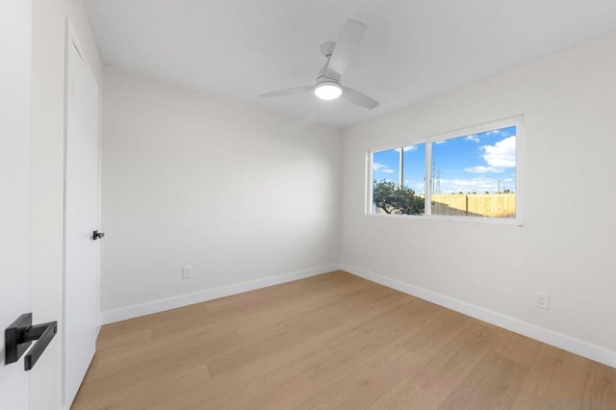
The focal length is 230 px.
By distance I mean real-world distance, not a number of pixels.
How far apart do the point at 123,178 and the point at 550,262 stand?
3.95 metres

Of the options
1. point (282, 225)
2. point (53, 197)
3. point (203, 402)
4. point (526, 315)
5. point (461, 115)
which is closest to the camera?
point (53, 197)

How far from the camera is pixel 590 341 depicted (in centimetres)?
181

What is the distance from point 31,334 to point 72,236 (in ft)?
3.50

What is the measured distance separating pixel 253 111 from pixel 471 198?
2810mm

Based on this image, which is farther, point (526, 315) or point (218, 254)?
point (218, 254)

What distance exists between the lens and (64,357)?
1206 millimetres

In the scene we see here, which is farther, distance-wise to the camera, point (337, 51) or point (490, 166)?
point (490, 166)

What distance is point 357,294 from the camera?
118 inches

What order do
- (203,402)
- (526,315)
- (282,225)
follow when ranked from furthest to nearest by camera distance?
(282,225) > (526,315) > (203,402)

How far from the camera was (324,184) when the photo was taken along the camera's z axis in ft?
12.6

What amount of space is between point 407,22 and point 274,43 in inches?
39.4

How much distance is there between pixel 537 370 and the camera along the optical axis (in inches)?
66.8

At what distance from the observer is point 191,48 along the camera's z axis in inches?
77.6

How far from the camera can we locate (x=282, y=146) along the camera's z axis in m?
3.36

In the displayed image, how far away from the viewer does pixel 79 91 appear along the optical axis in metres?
1.38

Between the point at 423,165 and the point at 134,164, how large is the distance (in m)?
3.30

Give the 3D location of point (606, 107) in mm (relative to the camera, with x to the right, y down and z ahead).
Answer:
(2247, -735, 1763)

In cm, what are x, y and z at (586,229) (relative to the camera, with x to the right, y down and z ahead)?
(219, 19, 184)

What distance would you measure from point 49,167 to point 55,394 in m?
1.08

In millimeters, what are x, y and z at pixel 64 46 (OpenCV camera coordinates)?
(-1236, -805, 1192)

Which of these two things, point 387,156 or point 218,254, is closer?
point 218,254

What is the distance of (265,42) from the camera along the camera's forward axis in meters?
1.88
